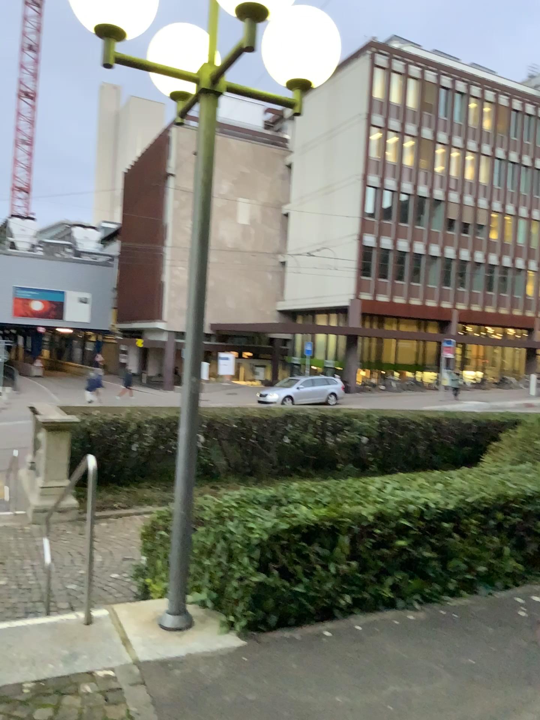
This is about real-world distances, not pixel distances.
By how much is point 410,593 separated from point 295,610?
3.04 ft

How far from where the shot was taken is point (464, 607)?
13.5 feet

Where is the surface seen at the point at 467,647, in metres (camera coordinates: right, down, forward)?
(1.19, 1.77, 3.59)

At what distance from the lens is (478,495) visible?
4.55 meters

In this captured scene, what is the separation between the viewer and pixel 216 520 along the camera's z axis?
421 centimetres

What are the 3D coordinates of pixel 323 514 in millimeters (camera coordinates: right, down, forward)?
(360, 1075, 3957)

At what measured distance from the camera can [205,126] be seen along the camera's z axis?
3.56 m

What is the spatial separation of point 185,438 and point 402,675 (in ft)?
5.68

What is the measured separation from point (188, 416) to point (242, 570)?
41.4 inches

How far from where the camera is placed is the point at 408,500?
434 cm

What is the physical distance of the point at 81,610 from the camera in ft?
12.0

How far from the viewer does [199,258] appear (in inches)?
138

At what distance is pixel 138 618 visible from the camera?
3584 millimetres

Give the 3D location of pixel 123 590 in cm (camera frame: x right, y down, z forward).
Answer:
(-96, 158, 397)

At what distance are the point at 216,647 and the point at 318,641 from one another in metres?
0.60

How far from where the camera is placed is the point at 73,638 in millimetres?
3303
